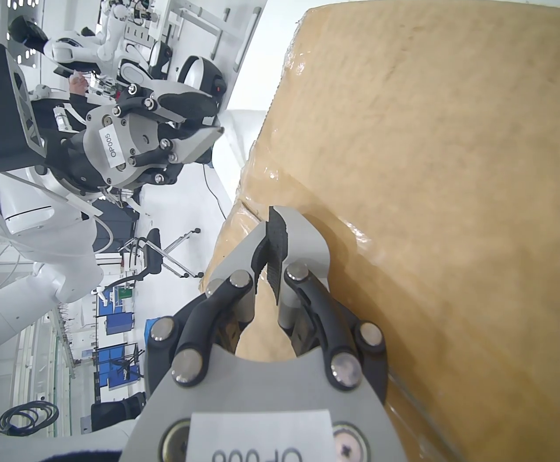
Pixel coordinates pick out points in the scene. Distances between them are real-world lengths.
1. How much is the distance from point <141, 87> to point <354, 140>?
about 0.190 metres
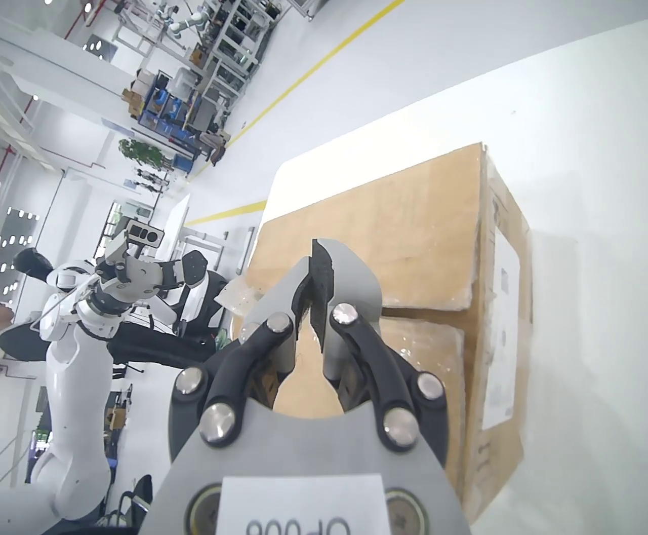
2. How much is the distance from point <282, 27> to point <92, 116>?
about 4.351 metres
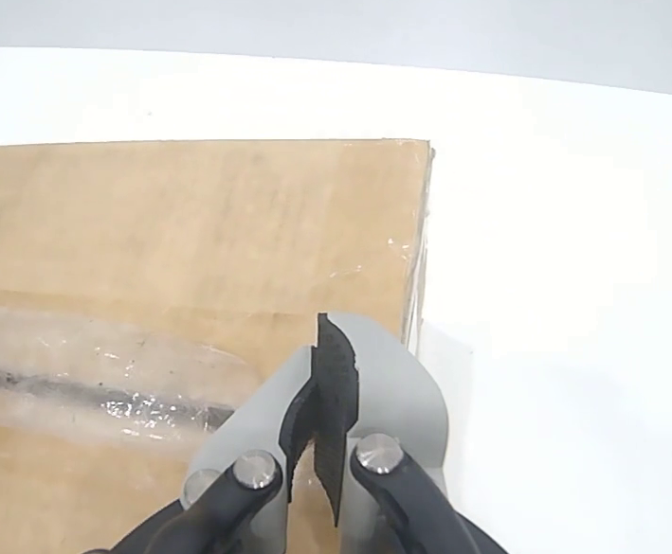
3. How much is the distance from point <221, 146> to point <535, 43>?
about 1.442 metres
